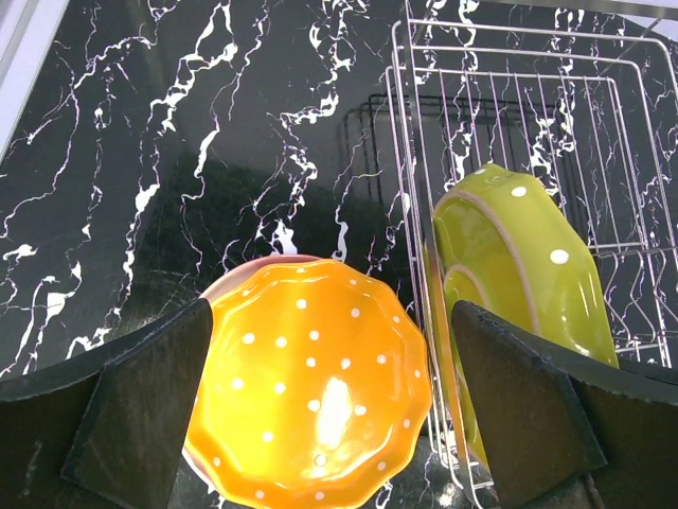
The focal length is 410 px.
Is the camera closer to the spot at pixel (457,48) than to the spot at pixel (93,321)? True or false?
false
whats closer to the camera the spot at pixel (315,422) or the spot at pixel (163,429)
spot at pixel (163,429)
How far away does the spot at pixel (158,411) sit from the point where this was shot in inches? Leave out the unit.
4.1
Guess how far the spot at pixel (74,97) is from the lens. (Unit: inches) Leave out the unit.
13.8
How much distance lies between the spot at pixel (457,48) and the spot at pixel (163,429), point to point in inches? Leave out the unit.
18.3
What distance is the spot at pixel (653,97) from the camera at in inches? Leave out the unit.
20.6
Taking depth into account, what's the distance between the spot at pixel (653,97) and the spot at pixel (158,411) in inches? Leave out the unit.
26.0
